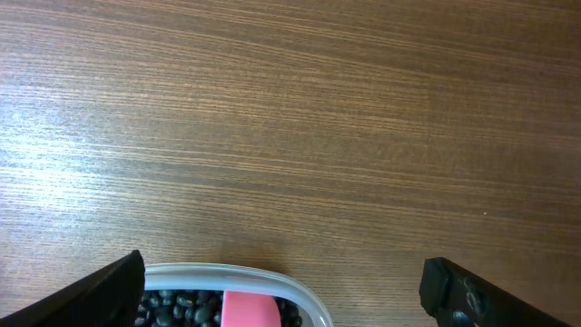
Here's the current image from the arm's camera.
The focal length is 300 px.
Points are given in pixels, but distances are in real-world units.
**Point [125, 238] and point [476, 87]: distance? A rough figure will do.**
32 cm

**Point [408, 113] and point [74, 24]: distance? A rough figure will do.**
29 cm

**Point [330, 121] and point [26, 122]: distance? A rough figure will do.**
25 cm

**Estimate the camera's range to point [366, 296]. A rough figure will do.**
24 cm

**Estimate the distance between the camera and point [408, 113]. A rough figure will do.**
25 cm

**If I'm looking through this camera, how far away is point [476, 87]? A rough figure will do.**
26 cm

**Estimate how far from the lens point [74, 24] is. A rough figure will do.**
24 cm

